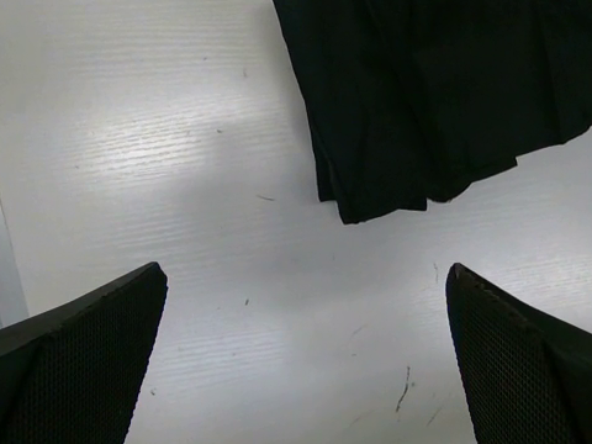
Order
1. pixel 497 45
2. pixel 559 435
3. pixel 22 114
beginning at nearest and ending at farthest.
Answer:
pixel 559 435 → pixel 497 45 → pixel 22 114

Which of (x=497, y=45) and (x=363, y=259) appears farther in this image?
(x=363, y=259)

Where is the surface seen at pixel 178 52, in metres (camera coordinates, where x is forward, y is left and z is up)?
(0.334, 0.080, 0.116)

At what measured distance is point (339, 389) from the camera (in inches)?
15.29

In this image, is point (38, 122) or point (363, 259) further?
point (363, 259)

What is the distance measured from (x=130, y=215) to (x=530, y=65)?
11.26 inches

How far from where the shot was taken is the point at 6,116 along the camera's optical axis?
325 millimetres

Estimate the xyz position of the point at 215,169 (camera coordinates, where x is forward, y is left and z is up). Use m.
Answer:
(0.349, 0.057, 0.038)

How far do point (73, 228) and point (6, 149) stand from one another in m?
0.066

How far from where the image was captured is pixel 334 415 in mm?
391

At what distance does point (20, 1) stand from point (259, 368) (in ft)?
0.987

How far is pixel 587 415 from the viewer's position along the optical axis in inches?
2.63

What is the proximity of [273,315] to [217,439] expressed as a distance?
108mm

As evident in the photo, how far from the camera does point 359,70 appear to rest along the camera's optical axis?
28.6 cm

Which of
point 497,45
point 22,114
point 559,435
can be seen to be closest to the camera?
point 559,435

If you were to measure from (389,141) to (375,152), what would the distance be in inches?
0.45

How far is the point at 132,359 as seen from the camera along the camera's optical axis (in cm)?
12.7

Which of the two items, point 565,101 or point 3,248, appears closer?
point 565,101

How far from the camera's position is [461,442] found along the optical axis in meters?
0.413

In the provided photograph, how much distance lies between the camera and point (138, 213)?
0.347 metres

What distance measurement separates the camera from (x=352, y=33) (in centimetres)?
27.5

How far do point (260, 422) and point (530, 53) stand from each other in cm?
32.9

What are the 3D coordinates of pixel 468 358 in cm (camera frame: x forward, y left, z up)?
(12.3, -4.5, -3.5)
